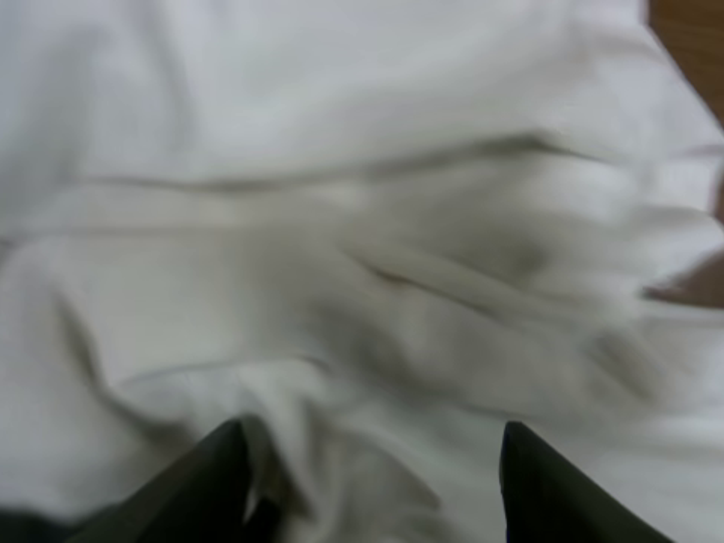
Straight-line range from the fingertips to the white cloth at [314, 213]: 0.058 metres.
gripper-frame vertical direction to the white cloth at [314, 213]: Up.
